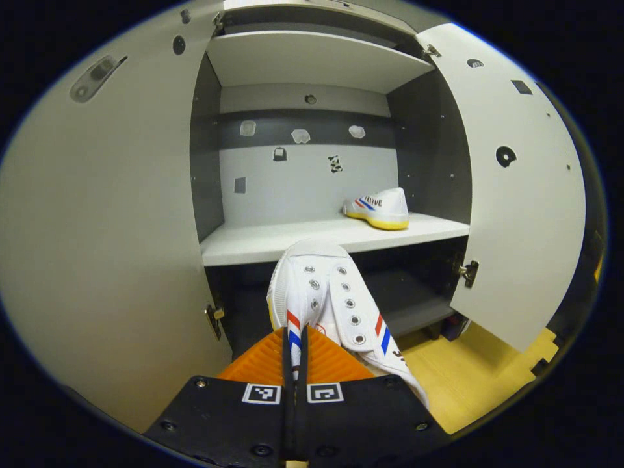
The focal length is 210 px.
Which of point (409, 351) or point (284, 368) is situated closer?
point (284, 368)

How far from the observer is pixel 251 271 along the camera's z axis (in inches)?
19.50

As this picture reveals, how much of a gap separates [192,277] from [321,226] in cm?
24.4

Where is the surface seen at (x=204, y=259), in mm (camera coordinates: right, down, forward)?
(-130, 35, 226)

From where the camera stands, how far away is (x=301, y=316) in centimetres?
13.5

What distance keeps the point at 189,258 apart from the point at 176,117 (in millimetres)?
171

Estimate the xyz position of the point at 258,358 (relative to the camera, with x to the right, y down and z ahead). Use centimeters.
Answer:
(-2.7, 7.6, 9.0)

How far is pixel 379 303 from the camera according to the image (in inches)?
15.47

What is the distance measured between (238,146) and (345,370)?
0.521m

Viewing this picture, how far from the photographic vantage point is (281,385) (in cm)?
6.8

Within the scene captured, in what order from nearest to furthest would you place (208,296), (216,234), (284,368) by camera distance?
(284,368) < (208,296) < (216,234)

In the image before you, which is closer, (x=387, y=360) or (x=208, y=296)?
(x=387, y=360)

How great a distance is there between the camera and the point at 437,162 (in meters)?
0.385

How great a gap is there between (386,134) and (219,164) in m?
0.472

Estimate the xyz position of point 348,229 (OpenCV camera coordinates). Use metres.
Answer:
(0.061, -0.008, 0.338)

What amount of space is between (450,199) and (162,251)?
0.490m

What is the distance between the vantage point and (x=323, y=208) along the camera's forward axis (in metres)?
0.541

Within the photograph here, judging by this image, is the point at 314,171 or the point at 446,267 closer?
the point at 446,267

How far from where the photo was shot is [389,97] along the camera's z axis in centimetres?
47.7

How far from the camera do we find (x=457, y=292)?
0.329 meters

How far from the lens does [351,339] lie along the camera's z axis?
13.0cm

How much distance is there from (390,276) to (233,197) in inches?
18.23

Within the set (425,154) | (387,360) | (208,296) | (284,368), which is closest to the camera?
(284,368)
